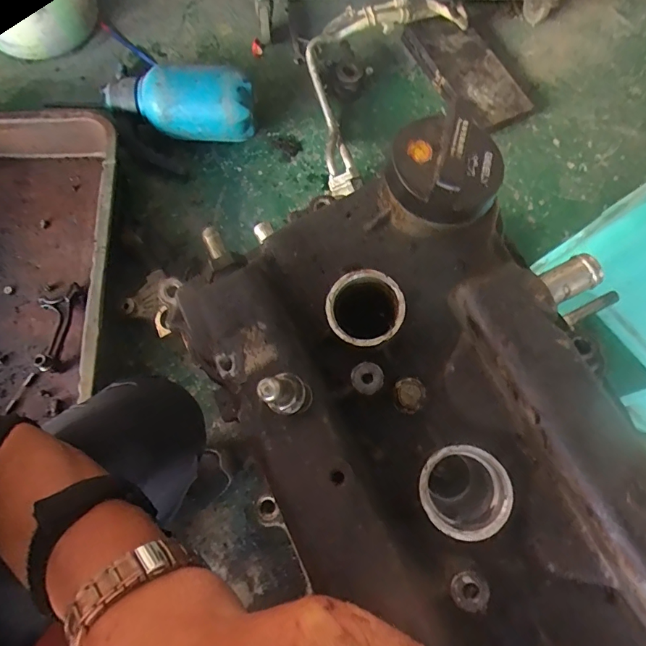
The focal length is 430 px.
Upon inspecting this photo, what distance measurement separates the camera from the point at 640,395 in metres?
0.725

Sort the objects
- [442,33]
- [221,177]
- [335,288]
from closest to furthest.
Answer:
[335,288], [221,177], [442,33]

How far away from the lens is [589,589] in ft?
0.576

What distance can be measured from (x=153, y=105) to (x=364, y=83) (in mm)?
454

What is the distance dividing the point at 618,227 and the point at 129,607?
28.32 inches

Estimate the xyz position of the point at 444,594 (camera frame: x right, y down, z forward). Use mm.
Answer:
(51, 113, 180)

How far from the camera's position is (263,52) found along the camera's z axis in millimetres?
962

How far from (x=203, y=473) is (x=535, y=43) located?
115.9 centimetres

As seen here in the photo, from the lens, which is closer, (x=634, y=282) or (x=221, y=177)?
(x=634, y=282)

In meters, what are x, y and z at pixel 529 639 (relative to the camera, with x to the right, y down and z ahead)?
(0.084, 0.129, 0.175)

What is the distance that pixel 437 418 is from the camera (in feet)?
0.653

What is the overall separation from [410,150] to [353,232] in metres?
0.048

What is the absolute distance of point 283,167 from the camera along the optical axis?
2.918 ft

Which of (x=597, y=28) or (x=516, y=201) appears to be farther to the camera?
(x=597, y=28)

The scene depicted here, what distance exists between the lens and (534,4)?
988mm

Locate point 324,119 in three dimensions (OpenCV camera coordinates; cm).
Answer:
(0.2, -41.9, 88.5)

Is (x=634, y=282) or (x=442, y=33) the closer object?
(x=634, y=282)

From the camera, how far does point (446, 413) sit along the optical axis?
19.8 centimetres

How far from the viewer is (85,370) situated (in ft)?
2.159

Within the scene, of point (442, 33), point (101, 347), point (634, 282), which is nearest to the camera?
point (634, 282)

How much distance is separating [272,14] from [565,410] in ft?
3.509

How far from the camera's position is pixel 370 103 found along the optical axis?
0.974m

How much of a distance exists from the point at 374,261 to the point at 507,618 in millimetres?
168
